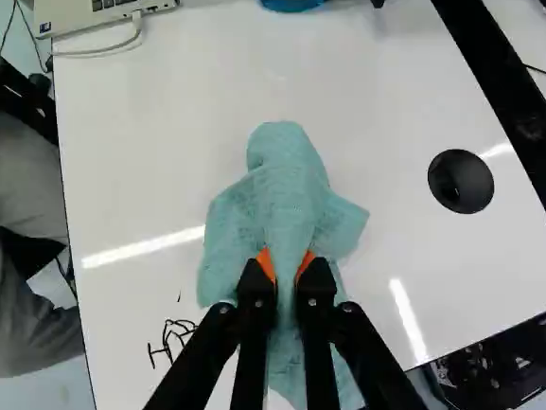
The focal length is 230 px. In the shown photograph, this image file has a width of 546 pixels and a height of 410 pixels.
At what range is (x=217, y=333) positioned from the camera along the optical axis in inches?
4.30

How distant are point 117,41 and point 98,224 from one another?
10.81 inches

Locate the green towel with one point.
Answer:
[284,199]

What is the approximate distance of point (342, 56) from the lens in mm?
331

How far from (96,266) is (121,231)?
0.05 meters

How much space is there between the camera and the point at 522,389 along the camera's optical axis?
0.69m

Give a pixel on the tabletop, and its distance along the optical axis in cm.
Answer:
(147, 148), 30.7 cm

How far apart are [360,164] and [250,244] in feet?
0.64

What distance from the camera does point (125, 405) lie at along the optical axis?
0.777 ft

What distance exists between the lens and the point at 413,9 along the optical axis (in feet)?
1.14

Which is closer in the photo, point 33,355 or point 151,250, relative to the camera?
point 151,250

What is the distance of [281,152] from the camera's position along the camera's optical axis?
0.539 ft

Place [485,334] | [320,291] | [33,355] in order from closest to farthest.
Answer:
[320,291] → [485,334] → [33,355]

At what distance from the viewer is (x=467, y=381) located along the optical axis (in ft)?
2.37

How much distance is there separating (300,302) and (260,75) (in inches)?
12.38

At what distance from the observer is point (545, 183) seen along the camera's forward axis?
29.1 cm

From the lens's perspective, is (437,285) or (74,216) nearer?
(437,285)

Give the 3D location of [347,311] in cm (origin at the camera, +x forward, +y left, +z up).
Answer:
(11.7, -4.0, -5.7)

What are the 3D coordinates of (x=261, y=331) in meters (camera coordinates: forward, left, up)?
(0.107, 0.005, -0.061)
